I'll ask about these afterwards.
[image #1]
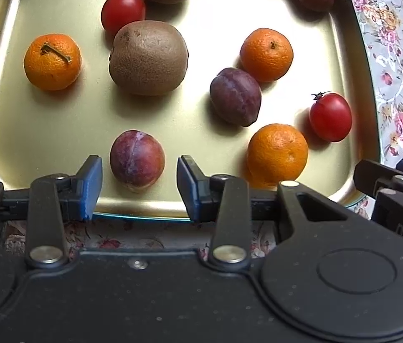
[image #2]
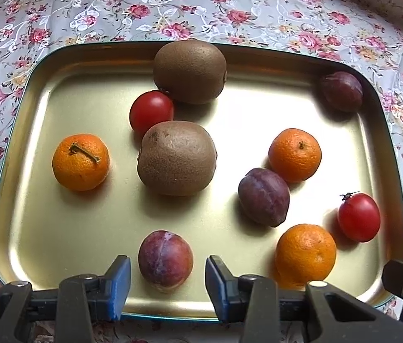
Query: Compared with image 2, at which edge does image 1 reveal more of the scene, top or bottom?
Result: bottom
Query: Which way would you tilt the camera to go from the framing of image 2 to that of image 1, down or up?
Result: down
